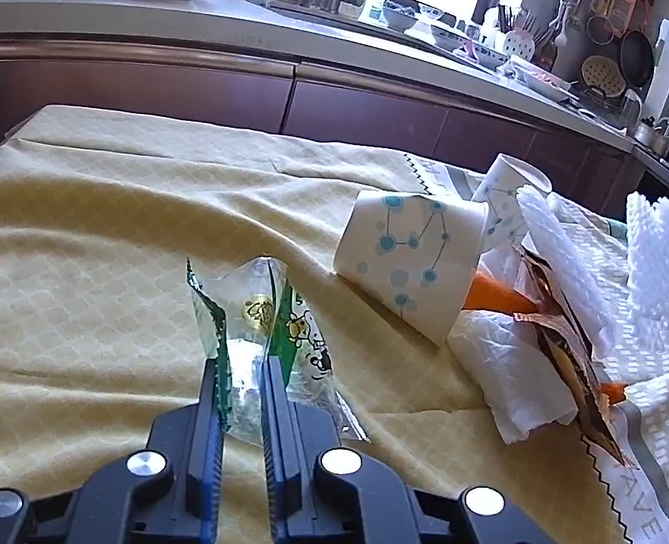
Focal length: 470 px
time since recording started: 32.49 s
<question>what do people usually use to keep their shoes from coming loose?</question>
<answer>shoelaces</answer>
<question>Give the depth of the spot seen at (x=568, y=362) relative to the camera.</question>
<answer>Its depth is about 0.208 m.</answer>
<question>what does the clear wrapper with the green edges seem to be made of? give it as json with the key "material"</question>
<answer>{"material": "plastic"}</answer>
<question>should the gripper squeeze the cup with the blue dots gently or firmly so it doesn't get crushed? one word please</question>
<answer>gently</answer>
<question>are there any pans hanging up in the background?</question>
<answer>yes, at the upper right</answer>
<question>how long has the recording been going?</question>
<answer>32.49 s</answer>
